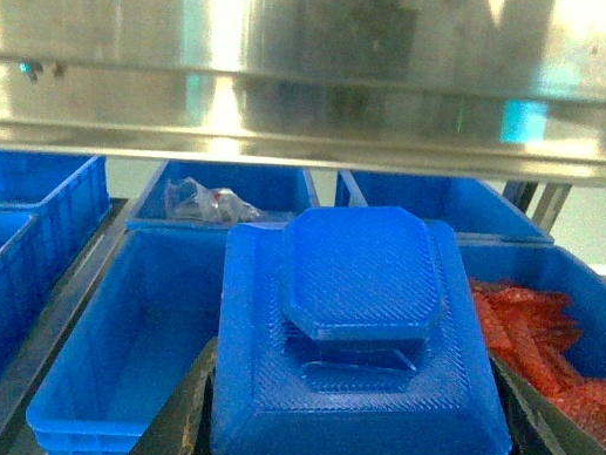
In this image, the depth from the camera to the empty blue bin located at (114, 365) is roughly 63.9 cm.
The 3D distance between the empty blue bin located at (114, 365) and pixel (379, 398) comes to 65.3 cm.
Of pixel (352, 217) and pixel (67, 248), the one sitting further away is pixel (67, 248).
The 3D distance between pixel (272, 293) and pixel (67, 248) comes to 98.7 cm.
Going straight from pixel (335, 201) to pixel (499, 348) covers 56.7 cm.
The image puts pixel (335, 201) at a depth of 116.0 cm.
